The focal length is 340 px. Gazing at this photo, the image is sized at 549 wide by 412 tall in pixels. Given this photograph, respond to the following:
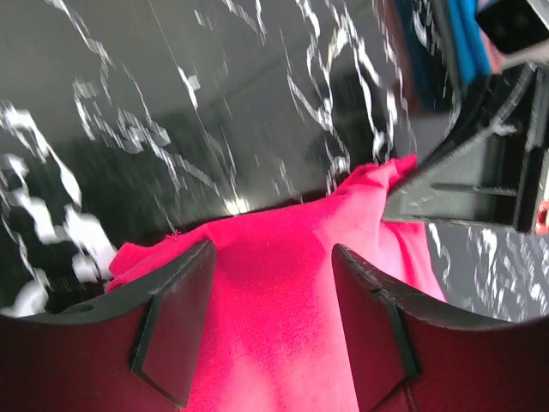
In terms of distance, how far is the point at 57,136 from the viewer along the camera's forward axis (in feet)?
0.415

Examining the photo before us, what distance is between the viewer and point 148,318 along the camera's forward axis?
0.261ft

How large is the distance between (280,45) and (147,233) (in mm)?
129

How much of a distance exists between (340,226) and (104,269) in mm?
111

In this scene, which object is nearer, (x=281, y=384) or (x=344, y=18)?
(x=281, y=384)

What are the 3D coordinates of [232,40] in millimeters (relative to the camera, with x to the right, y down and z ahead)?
(-23, -88, 173)

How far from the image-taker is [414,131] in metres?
0.268

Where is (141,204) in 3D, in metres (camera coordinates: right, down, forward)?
(-0.058, -0.002, 0.144)

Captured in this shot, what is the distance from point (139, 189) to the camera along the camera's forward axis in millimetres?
143

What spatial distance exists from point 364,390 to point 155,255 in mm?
90

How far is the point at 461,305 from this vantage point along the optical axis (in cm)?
29.9

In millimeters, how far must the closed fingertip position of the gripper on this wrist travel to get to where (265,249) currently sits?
10

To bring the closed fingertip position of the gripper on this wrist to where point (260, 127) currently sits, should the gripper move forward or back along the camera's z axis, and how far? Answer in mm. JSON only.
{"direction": "forward", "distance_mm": 32}

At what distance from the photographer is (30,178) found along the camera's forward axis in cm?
12.1

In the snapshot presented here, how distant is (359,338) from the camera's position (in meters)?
0.106

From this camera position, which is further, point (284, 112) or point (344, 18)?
point (344, 18)

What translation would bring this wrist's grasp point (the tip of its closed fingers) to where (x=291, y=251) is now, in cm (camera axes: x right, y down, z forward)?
(0.9, 0.1, 1.3)

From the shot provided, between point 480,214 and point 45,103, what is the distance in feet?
0.785

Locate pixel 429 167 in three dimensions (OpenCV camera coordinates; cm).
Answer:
(9.5, -2.6, 20.6)

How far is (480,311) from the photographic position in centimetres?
32.2

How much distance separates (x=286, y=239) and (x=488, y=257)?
0.902ft

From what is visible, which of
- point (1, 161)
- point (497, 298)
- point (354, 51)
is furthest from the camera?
point (497, 298)

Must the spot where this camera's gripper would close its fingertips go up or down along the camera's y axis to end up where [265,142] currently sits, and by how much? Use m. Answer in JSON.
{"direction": "up", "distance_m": 0.055}

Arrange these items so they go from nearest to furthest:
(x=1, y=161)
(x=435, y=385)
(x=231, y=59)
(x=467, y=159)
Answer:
(x=435, y=385), (x=1, y=161), (x=231, y=59), (x=467, y=159)

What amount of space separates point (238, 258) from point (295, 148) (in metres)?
0.076

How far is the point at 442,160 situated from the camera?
0.673 ft

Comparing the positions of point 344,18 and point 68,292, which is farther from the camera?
point 344,18
